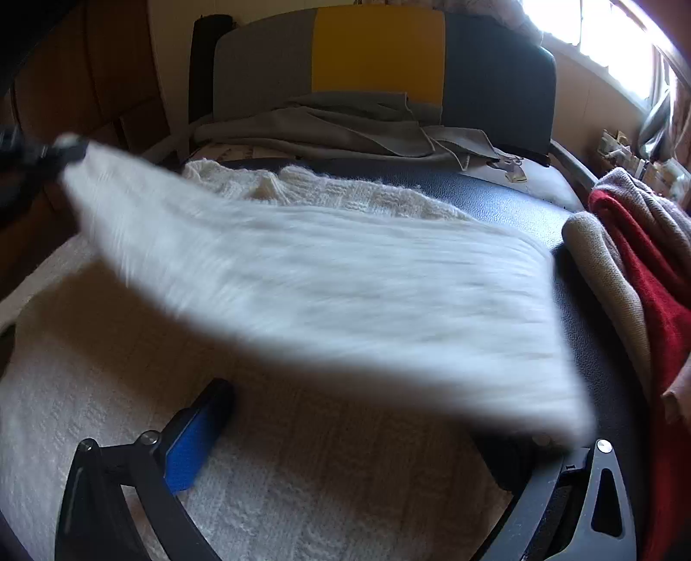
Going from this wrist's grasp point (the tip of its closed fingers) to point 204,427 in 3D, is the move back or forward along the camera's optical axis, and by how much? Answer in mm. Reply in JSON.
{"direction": "back", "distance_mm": 47}

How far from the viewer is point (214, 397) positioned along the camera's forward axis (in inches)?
3.64

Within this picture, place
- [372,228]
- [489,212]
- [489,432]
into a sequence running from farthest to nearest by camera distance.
[489,212] → [372,228] → [489,432]

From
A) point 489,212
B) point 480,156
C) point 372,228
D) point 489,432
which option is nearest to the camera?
point 489,432

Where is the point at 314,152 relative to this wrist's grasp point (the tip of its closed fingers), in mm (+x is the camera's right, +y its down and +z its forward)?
(-68, -354, 374)

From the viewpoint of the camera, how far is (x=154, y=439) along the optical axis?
0.061 meters

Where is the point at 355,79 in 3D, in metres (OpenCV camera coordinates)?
(0.029, -0.635, 0.560)

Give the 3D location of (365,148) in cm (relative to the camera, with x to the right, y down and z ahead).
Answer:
(4.2, -32.0, 48.8)

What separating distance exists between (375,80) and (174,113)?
1.089 metres

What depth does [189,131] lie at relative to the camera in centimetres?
62.3

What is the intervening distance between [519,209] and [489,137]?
561 millimetres

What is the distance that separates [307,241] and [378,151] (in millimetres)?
444

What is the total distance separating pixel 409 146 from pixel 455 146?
10.2cm

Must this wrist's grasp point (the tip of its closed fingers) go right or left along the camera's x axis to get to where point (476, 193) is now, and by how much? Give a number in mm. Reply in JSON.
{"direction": "right", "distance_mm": 137}

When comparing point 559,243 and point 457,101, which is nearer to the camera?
point 559,243

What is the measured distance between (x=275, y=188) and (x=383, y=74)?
66.1 cm

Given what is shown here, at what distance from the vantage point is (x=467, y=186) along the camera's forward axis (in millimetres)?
249

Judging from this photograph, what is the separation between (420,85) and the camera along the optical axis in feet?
1.752

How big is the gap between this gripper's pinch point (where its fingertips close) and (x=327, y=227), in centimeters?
8.6

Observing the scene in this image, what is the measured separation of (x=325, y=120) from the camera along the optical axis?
537 mm

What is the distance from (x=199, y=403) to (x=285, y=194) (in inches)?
6.55

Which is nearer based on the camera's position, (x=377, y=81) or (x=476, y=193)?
(x=476, y=193)

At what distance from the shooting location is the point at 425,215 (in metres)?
0.173

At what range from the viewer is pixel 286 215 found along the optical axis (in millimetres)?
166

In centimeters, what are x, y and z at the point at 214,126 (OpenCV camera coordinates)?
(-40.1, -53.5, 60.9)

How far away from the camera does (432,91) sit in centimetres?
53.8

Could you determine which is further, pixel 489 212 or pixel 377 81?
pixel 377 81
